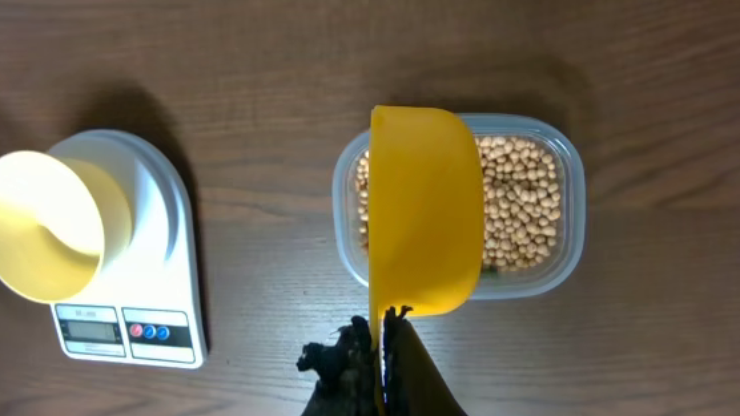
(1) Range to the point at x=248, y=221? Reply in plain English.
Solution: The point at x=248, y=221 appears at a camera distance of 15.1 in.
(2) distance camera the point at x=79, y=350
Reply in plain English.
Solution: The estimated depth of the point at x=79, y=350 from the camera is 16.5 in.
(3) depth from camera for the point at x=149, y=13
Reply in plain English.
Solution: Relative to the camera, the point at x=149, y=13 sits at a depth of 14.4 in.
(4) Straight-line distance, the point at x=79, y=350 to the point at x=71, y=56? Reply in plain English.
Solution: The segment joining the point at x=79, y=350 and the point at x=71, y=56 has a length of 11.1 in.
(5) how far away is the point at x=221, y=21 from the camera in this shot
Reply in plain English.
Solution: In camera coordinates, the point at x=221, y=21 has a depth of 14.0 in.
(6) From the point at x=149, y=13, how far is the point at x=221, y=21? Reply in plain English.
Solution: The estimated distance from the point at x=221, y=21 to the point at x=149, y=13 is 2.7 in.
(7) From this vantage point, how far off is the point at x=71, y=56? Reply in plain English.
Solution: The camera sees the point at x=71, y=56 at a depth of 15.1 in.
